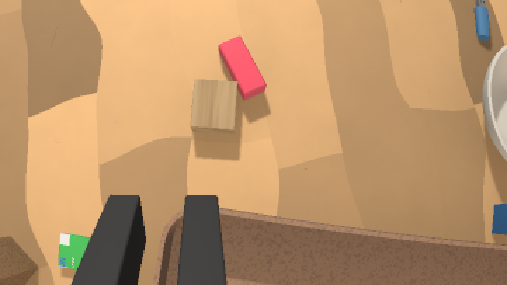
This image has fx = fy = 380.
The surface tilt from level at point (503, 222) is 88 degrees.
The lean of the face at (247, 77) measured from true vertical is 89 degrees.
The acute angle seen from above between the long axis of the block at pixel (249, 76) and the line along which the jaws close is 65 degrees.
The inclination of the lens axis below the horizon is 80 degrees.
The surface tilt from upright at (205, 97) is 90 degrees.
